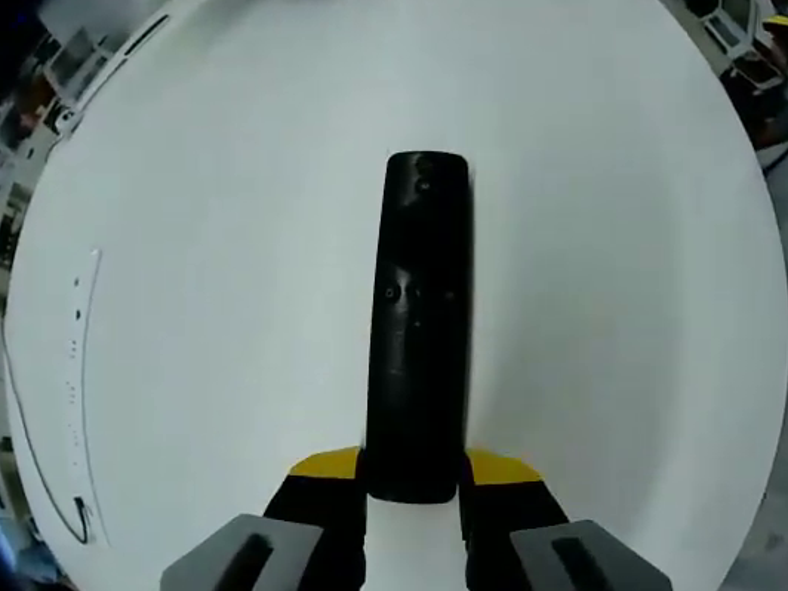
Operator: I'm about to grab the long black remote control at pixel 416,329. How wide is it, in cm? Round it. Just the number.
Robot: 4
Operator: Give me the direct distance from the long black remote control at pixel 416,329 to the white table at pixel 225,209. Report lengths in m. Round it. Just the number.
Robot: 0.13
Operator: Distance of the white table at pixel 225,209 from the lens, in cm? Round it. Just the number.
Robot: 15
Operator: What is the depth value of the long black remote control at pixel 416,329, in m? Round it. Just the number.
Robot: 0.12
